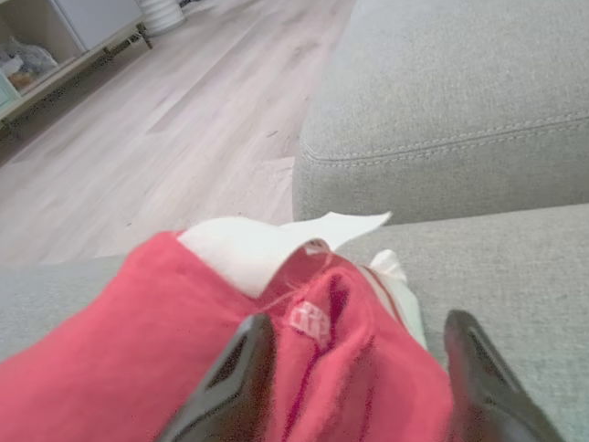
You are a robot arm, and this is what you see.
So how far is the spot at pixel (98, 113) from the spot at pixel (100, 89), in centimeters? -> 39.5 cm.
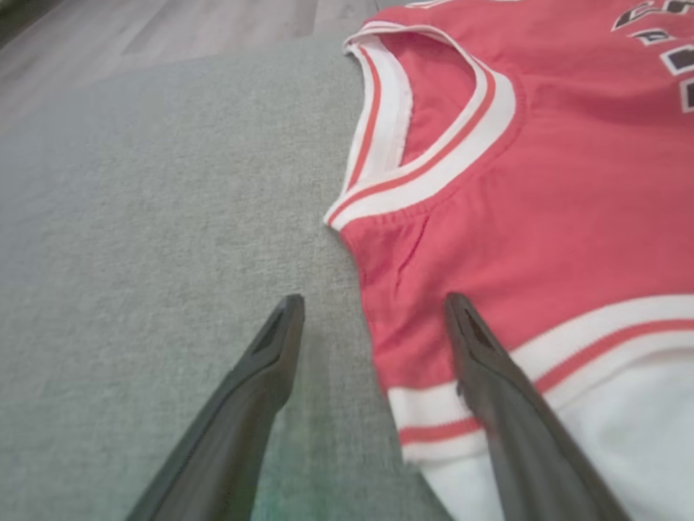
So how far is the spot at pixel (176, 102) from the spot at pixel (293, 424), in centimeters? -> 21.5 cm.
